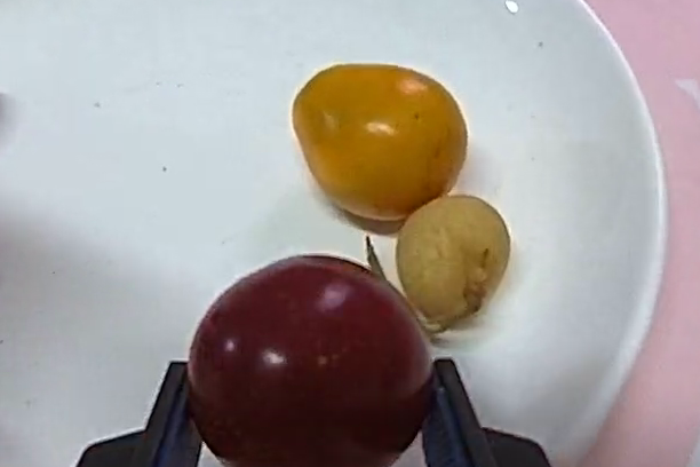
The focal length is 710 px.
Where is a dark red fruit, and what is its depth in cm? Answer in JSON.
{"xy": [309, 357], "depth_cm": 9.7}
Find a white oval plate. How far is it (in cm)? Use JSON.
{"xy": [137, 37], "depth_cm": 22.9}
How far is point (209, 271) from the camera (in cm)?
17.5
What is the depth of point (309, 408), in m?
0.095
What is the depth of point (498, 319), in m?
0.158
